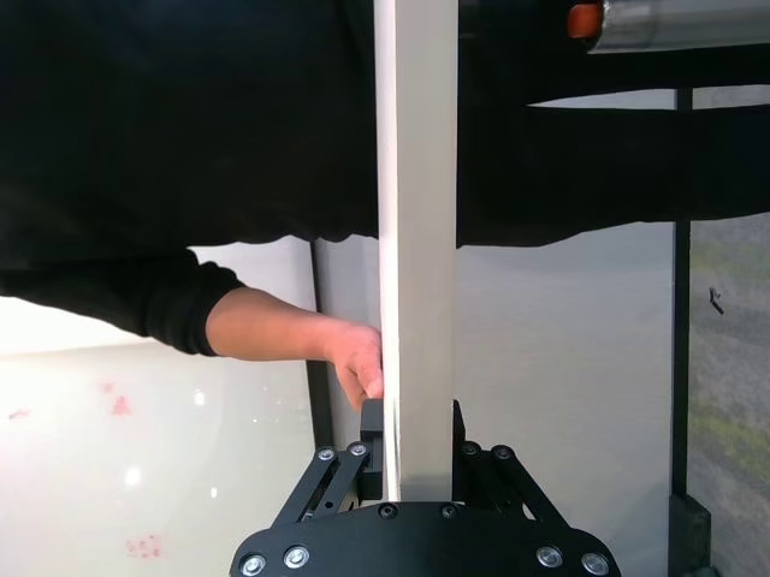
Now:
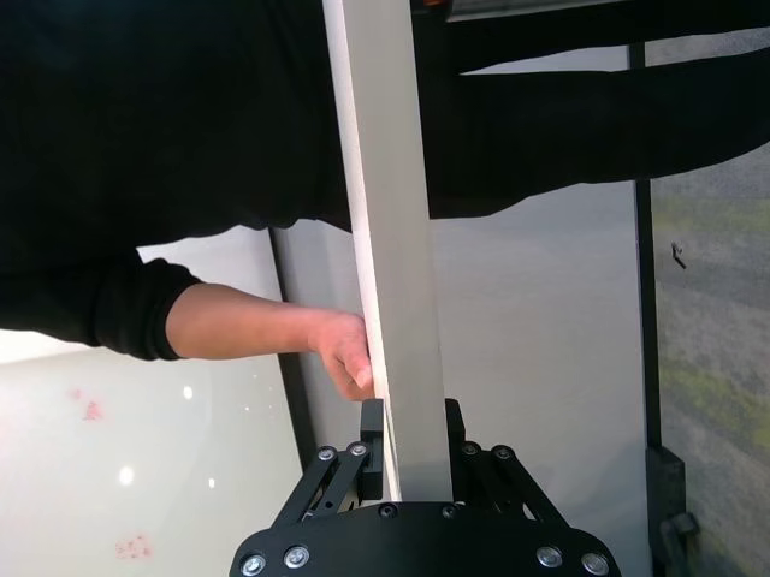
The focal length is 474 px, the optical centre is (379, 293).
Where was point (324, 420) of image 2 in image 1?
[346, 435]
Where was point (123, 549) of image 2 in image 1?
[134, 548]
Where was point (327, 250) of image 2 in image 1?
[365, 269]
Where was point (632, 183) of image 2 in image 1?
[672, 225]
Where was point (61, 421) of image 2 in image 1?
[90, 413]
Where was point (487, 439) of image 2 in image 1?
hidden
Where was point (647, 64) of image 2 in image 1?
[694, 107]
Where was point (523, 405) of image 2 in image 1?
[547, 439]
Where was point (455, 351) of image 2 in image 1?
[482, 378]
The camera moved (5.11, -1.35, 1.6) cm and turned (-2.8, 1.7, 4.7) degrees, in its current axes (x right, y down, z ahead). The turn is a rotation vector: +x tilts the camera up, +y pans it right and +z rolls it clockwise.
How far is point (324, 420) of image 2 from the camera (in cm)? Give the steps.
Same point in image 1: (346, 435)
Lens distortion: small
Without the rotation = (346, 435) rotated by (2.8, -1.7, -4.7) degrees = (343, 413)
Disparity in x = 343 − 324 = 19 px
Pixels from centre = 343 − 379 = -36 px
Depth = (focal length × move right − pixels from centre × move ahead) ÷ disparity = (474 × 5.11 − (-36) × 1.6) ÷ 19 = (2422.14 − (-57.6)) ÷ 19 = 2479.74 ÷ 19 = 130.5 cm
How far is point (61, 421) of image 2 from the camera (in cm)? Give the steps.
Same point in image 1: (90, 413)
Lens distortion: small
Without the rotation = (90, 413) rotated by (2.8, -1.7, -4.7) degrees = (84, 414)
Disparity in x = 84 − 61 = 23 px
Pixels from centre = 84 − 379 = -295 px
Depth = (focal length × move right − pixels from centre × move ahead) ÷ disparity = (474 × 5.11 − (-295) × 1.6) ÷ 23 = (2422.14 − (-472)) ÷ 23 = 2894.14 ÷ 23 = 125.8 cm
